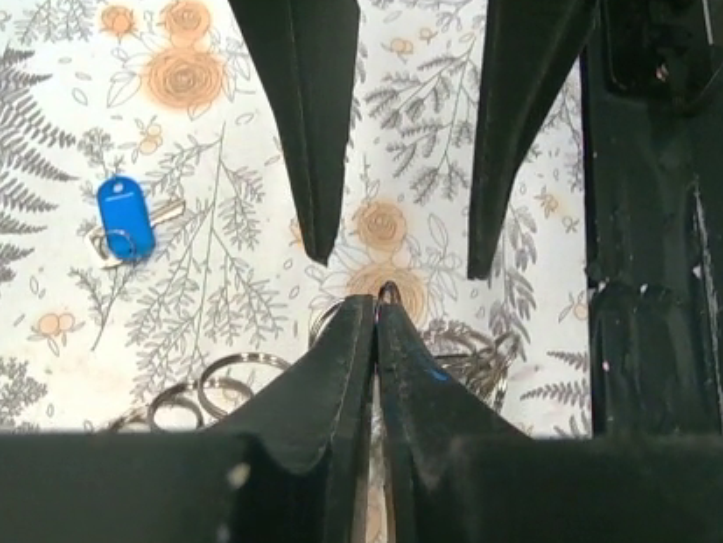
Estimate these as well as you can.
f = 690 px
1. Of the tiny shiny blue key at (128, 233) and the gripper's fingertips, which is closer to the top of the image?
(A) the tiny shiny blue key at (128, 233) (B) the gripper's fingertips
(A) the tiny shiny blue key at (128, 233)
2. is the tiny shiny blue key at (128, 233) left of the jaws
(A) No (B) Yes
(B) Yes
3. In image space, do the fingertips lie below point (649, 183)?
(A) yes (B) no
(A) yes
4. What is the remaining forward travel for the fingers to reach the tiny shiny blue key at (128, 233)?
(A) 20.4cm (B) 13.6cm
(B) 13.6cm
